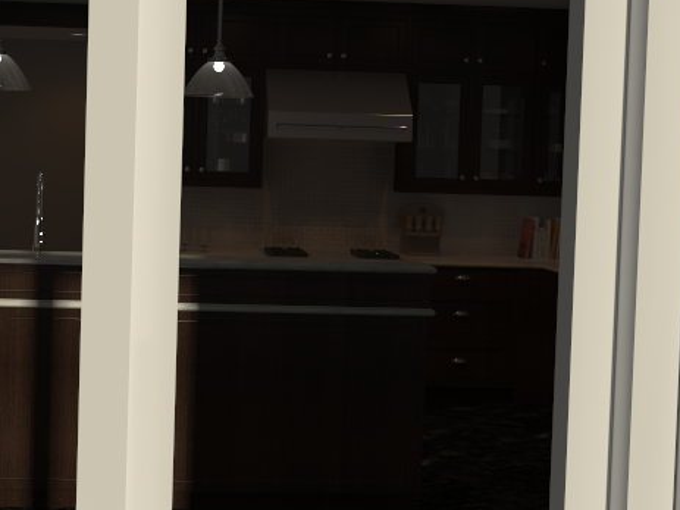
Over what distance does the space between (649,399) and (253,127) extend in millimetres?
6859

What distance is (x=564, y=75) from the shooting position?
28.7 ft

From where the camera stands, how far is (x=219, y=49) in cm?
570

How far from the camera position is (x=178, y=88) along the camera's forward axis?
5.62ft

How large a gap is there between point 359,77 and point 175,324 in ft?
22.7

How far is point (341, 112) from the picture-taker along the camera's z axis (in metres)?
8.28

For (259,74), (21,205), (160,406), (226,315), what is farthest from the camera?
(21,205)

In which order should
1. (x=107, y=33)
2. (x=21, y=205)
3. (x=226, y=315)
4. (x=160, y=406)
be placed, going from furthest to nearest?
(x=21, y=205) → (x=226, y=315) → (x=160, y=406) → (x=107, y=33)

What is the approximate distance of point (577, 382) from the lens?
1.83 m

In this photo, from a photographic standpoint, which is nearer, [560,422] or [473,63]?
[560,422]

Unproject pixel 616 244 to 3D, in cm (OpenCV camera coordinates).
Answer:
(38, -2, 183)

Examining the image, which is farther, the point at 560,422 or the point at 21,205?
the point at 21,205

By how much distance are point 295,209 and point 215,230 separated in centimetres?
57

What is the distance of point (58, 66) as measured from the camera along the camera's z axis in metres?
12.0

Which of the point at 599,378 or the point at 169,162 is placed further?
the point at 599,378

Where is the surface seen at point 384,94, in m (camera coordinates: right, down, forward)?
(0.28, -1.04, 8.44)

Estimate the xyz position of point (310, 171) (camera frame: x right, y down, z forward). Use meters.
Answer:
(-0.20, -0.57, 8.87)

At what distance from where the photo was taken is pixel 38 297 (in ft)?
17.8

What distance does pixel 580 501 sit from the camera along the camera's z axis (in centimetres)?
185

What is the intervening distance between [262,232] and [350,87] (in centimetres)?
119

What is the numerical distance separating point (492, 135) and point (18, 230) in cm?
528

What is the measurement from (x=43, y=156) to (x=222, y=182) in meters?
4.13

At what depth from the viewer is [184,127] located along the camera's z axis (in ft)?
27.7
